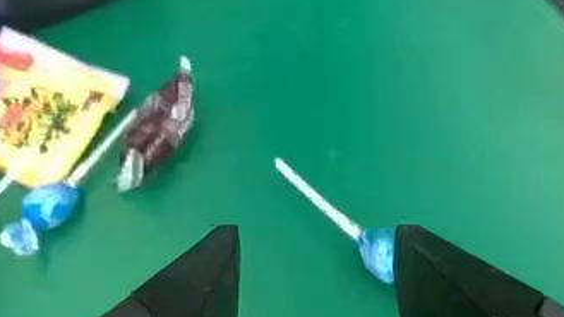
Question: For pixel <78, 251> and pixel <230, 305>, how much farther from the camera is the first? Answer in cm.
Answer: 15.6 centimetres

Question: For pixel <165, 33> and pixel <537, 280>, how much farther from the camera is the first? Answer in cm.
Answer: 8.6 centimetres

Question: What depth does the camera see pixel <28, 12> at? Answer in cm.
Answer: 31.5 centimetres

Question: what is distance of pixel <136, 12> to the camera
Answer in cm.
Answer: 33.8 centimetres

